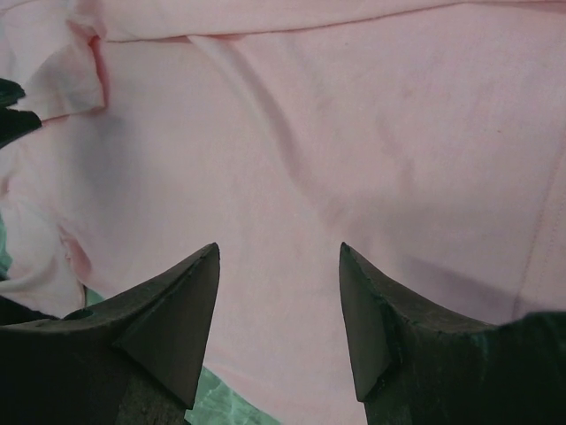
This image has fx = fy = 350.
(1) The pinched pink cloth at (x=281, y=130): nearer than 8.8 inches to the end effector's fingertips?
Solution: Yes
